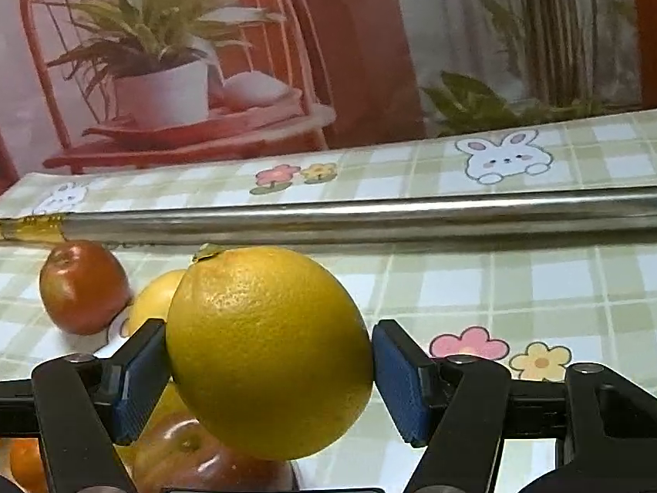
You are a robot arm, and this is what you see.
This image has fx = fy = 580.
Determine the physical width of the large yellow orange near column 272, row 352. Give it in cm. About 4.3 centimetres, judging by the image.
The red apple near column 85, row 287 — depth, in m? Somewhere near 0.364 metres.
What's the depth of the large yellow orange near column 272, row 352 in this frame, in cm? Depth: 11.1 centimetres.
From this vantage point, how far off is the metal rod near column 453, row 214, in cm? Its depth is about 34.7 centimetres.
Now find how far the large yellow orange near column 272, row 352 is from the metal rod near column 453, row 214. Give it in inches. roughly 10.3 inches
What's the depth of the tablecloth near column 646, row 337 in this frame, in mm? I'd estimate 239 millimetres.
